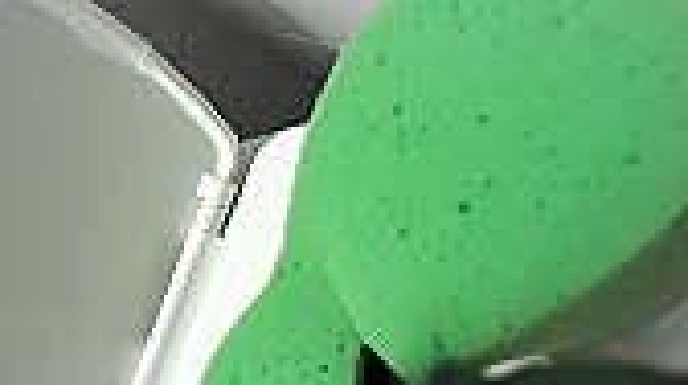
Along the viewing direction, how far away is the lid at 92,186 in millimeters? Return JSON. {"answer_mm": 246}
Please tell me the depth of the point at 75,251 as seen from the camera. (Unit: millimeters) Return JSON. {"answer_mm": 250}
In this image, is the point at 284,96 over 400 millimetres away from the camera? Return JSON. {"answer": true}
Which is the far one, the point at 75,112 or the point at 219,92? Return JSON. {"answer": "point at 219,92"}
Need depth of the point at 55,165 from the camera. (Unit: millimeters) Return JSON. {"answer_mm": 233}
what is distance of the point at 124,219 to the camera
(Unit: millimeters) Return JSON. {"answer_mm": 260}
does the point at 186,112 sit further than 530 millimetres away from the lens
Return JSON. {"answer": false}
